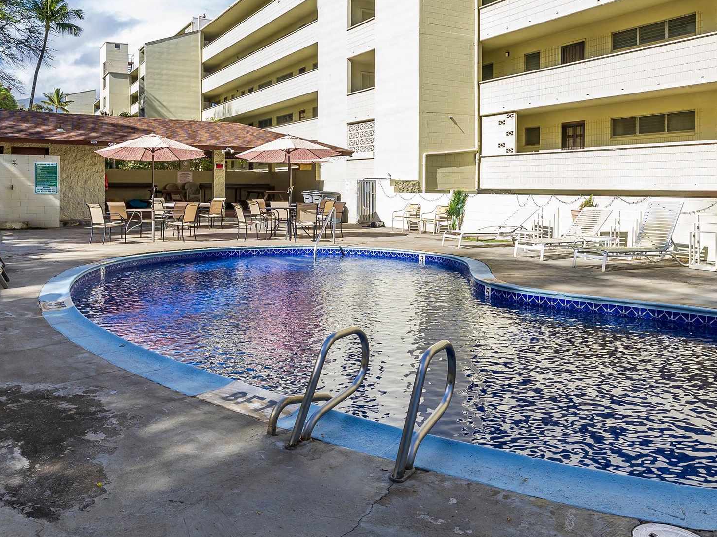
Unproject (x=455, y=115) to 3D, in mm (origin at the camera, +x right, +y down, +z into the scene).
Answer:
(3458, -5572, 21856)

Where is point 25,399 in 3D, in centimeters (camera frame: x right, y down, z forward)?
(-222, 85, 425)

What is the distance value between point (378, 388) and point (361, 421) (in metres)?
1.69

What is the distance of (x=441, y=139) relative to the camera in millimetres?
21800

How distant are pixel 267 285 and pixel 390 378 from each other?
5.31 meters

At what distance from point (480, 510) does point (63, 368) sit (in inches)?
139

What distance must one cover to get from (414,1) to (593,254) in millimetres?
12047

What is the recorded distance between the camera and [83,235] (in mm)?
16720

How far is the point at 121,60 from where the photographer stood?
6279 cm

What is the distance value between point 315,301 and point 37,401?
554 cm

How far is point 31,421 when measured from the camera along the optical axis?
386 cm

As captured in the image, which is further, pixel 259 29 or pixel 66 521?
pixel 259 29

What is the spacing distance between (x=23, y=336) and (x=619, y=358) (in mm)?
5896

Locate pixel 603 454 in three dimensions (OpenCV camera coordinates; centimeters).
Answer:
(164, 122, 440)

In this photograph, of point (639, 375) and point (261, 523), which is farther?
point (639, 375)

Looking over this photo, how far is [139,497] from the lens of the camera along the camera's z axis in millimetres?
2958

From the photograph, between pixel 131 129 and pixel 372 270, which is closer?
pixel 372 270

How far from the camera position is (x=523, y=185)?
20133mm

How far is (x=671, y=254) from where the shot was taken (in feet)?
42.3

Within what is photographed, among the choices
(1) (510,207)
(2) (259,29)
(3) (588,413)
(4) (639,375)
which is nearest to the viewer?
(3) (588,413)

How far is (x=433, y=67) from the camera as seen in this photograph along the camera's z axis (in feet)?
69.6

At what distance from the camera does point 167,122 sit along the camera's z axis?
24.4m

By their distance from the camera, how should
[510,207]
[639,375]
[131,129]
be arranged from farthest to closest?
1. [131,129]
2. [510,207]
3. [639,375]
